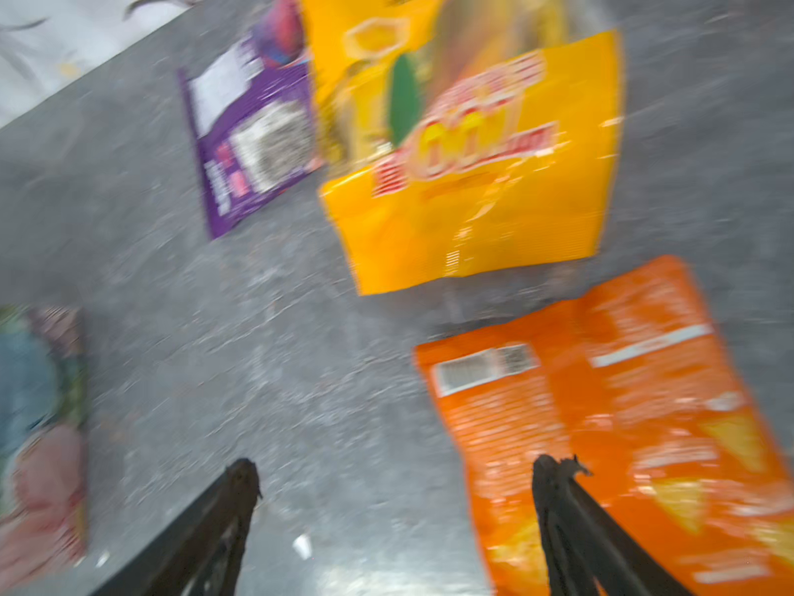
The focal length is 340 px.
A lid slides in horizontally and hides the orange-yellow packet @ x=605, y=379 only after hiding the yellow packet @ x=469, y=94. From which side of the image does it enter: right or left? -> Left
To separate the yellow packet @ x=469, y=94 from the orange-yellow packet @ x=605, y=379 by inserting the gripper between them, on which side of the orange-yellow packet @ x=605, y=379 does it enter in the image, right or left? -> Left
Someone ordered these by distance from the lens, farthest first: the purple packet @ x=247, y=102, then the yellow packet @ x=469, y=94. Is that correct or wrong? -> Correct
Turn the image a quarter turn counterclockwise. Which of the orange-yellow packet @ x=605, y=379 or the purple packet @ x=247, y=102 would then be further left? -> The purple packet
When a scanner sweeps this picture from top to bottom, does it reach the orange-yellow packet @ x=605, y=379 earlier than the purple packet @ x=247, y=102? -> No
